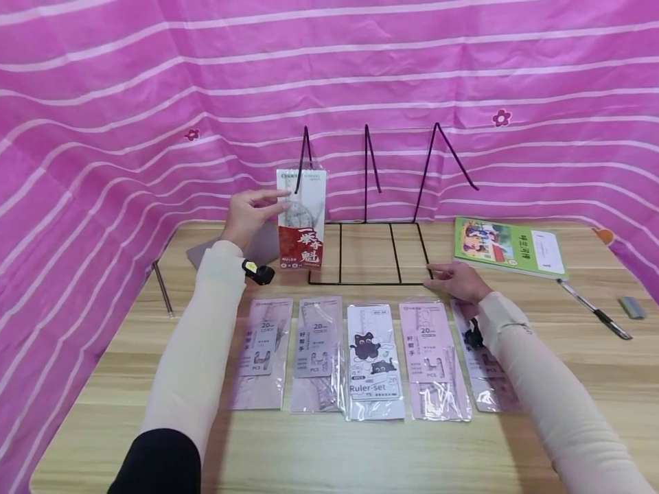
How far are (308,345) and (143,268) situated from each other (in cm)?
40.2

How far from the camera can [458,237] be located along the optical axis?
2.374 ft

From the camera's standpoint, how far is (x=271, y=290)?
64.3 cm

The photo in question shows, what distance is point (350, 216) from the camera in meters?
0.783

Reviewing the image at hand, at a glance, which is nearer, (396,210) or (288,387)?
(288,387)

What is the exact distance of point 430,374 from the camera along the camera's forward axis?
507mm

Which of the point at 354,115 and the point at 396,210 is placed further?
the point at 396,210

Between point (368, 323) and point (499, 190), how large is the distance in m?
0.453

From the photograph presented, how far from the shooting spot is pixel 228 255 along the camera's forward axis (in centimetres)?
45.4

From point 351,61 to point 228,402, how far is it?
0.635m

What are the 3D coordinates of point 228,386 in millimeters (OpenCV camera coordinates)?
(-160, 246, 505)

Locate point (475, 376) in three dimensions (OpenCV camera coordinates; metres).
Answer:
(0.229, 0.225, 0.504)

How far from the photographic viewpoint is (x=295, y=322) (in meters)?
0.589

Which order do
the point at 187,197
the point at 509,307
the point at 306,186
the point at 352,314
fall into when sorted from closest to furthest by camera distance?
1. the point at 509,307
2. the point at 306,186
3. the point at 352,314
4. the point at 187,197

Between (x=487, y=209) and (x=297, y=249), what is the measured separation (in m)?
0.478

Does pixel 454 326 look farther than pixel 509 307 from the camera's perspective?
Yes

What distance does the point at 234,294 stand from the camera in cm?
43.5

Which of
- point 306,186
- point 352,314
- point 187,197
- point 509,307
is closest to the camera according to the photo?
point 509,307

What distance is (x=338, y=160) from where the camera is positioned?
670 millimetres

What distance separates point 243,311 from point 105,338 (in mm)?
243

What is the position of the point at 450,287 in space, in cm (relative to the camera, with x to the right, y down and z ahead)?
(21.6, 8.0, 57.3)

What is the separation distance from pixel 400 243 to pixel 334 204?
184 millimetres

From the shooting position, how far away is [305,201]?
54.6cm
